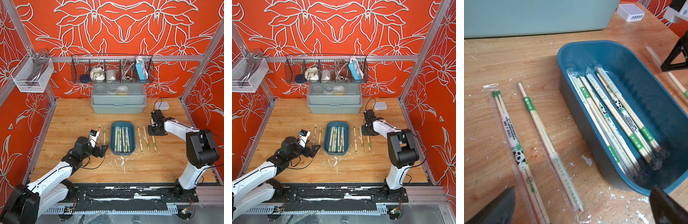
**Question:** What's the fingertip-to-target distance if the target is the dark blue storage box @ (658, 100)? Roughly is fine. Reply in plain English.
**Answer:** Distance is 225 millimeters.

